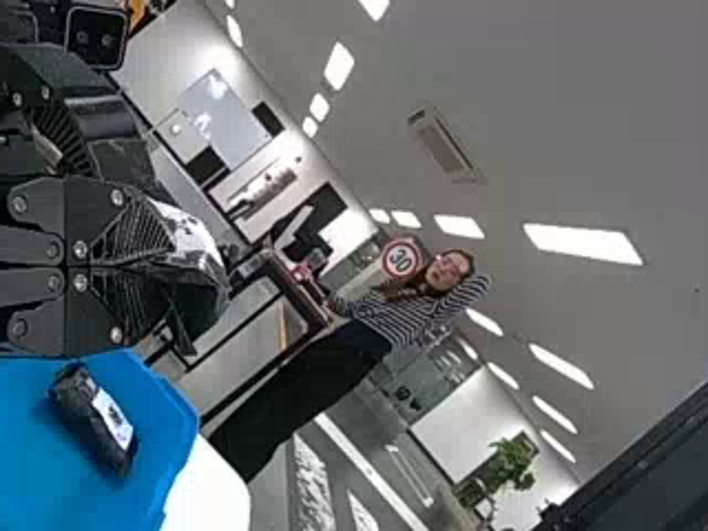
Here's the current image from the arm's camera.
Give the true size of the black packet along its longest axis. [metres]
Approximately 0.125 meters
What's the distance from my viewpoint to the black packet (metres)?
Approximately 0.504 meters
